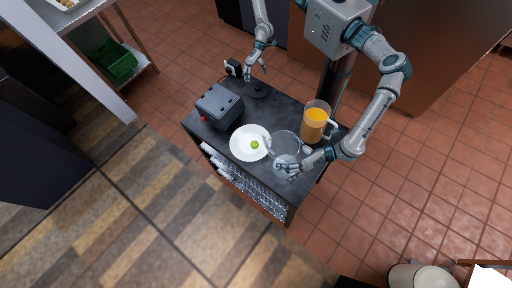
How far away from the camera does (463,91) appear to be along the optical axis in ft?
7.312

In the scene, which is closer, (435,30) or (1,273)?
(435,30)

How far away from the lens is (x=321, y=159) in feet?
2.493

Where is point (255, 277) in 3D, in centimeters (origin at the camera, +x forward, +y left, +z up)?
(165.5, 0.4, -99.7)

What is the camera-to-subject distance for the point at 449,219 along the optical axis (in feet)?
5.659

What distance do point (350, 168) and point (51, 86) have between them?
355.7 cm

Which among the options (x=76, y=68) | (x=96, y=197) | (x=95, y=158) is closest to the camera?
(x=76, y=68)

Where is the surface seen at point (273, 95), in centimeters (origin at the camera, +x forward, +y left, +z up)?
(127.1, -10.0, 27.8)

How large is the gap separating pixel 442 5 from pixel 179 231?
2.441 m

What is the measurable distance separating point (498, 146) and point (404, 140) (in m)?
0.773

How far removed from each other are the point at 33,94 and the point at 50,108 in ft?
0.616

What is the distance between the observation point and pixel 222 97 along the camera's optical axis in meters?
1.116

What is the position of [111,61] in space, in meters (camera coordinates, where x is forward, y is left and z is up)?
(2.523, 1.646, 0.940)

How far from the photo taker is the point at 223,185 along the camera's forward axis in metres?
1.990

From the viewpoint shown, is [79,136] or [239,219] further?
[79,136]

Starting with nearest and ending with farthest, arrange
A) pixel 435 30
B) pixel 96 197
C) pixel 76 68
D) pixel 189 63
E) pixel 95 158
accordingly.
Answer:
pixel 435 30 < pixel 76 68 < pixel 96 197 < pixel 95 158 < pixel 189 63

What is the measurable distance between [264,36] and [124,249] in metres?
1.929

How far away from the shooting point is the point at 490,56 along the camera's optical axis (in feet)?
7.865

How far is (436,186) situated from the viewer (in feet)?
6.043

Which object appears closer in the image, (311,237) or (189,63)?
(311,237)

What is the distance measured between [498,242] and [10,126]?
353.3 cm

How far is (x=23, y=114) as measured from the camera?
1865mm

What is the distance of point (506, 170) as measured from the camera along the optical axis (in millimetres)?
1855
